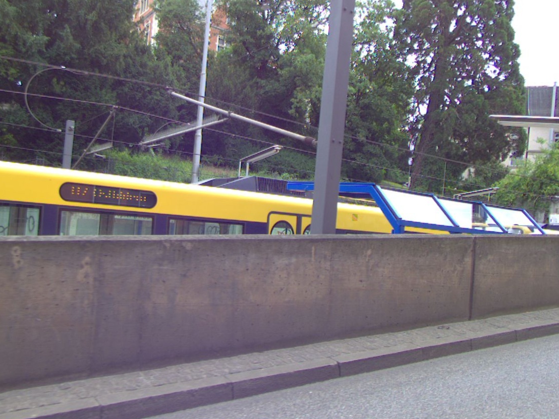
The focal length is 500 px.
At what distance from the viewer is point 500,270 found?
24.2ft

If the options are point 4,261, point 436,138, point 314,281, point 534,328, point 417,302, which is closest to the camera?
point 4,261

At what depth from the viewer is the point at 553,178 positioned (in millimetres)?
26622

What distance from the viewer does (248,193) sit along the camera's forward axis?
8.59m

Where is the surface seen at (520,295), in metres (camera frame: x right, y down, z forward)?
(3.44, 1.20, 7.72)

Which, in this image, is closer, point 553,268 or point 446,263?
point 446,263

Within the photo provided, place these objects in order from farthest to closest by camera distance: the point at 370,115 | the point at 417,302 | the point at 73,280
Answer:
1. the point at 370,115
2. the point at 417,302
3. the point at 73,280

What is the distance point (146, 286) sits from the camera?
4.03 m

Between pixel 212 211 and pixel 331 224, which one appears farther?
pixel 212 211

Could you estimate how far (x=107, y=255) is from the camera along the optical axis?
381 cm

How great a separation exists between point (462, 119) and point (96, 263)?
3626 cm

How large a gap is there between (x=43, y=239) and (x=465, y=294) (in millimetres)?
5430

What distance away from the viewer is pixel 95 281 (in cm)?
375

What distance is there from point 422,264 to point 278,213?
3.27 meters

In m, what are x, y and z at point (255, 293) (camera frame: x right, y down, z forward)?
(-0.24, 0.76, 4.70)

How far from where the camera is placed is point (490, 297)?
729 centimetres

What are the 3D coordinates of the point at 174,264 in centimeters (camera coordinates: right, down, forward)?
(-90, 45, 418)

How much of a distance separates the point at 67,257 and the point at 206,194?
14.8 ft

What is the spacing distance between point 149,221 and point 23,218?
5.90 feet

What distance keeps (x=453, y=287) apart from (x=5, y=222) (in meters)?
7.34

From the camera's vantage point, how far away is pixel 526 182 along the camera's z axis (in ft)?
88.6

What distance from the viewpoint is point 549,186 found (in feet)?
86.7
